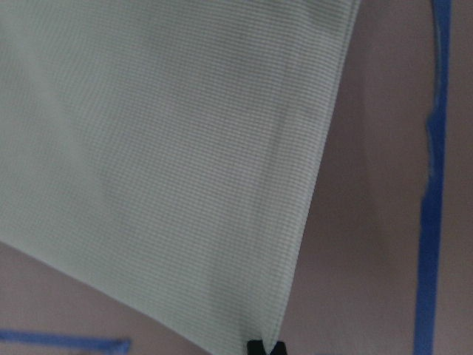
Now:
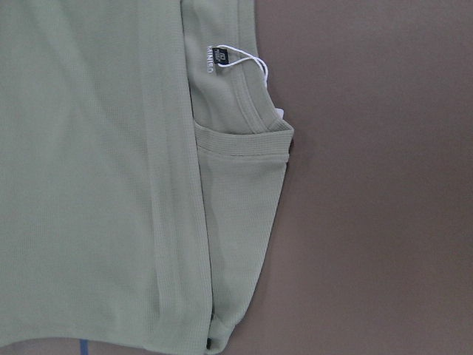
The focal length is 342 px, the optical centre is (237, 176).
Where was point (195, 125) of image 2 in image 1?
out of view
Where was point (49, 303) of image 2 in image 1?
out of view
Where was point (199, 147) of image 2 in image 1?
out of view
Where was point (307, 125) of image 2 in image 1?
out of view
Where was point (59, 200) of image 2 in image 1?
out of view
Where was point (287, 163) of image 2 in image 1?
out of view
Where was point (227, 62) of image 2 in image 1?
out of view
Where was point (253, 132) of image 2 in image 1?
out of view
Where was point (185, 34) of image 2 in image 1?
out of view
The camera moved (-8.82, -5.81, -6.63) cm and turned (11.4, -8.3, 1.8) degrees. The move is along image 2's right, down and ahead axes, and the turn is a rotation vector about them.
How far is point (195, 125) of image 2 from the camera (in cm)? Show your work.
Same point in image 1: out of view, so can't triangulate
Depth: about 30.4 cm
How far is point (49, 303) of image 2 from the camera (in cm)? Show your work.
Same point in image 1: out of view, so can't triangulate
Depth: about 34.9 cm
